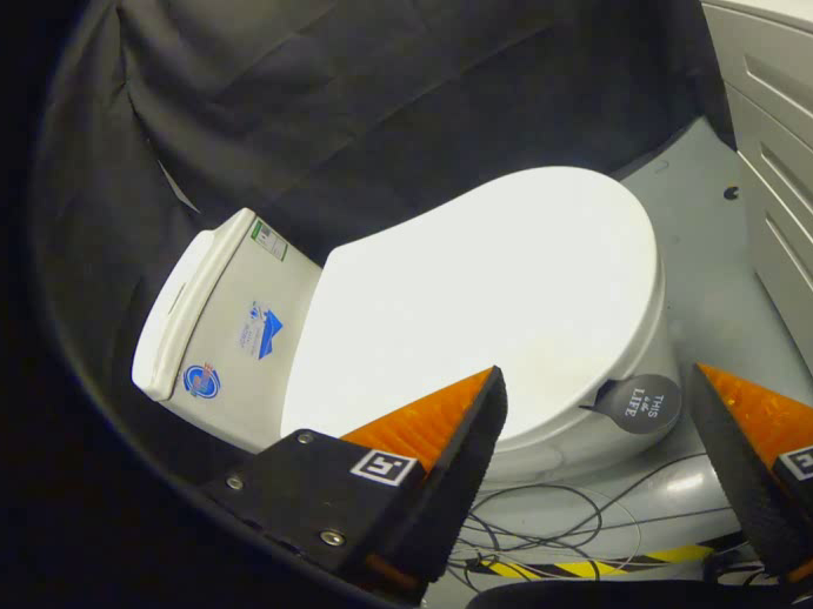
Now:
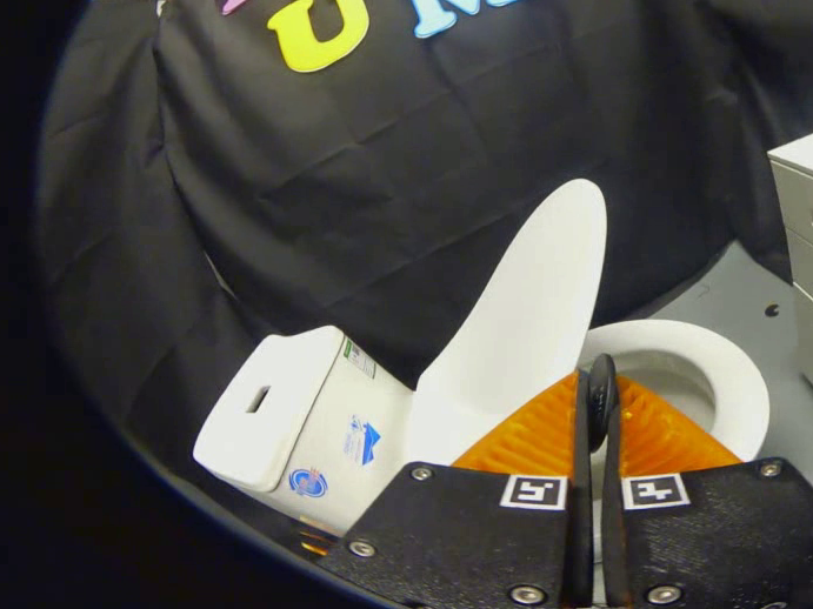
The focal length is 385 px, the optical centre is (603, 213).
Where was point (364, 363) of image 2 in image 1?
[273, 245]
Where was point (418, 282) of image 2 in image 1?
[361, 167]
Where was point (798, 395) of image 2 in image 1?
[749, 297]
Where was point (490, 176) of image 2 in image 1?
[427, 51]
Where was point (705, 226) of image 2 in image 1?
[667, 100]
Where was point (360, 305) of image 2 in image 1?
[306, 192]
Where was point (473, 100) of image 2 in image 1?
out of view
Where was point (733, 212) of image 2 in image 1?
[699, 87]
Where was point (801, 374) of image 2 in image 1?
[754, 270]
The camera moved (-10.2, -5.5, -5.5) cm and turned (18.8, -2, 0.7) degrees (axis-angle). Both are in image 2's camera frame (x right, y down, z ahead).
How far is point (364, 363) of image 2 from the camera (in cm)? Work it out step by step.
Same point in image 1: (273, 245)
Lens distortion: too large to triangulate
Estimated depth: about 38.8 cm
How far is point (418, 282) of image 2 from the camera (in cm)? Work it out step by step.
Same point in image 1: (361, 167)
Lens distortion: too large to triangulate
Estimated depth: about 92.4 cm
